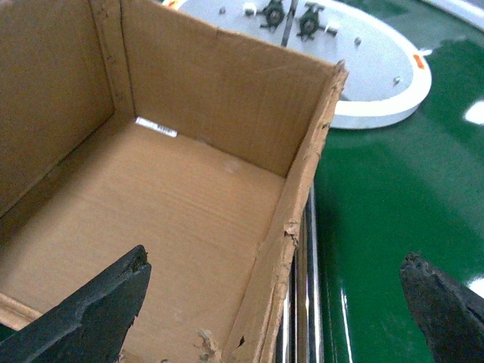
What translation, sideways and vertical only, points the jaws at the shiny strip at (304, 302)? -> 5.6 cm to the right and 22.8 cm down
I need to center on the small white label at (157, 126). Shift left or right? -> Left
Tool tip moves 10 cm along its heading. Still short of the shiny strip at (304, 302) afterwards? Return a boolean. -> True
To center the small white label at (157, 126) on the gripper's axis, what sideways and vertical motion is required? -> 15.9 cm to the left and 8.7 cm down
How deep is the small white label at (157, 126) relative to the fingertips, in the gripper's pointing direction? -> ~38.6 cm
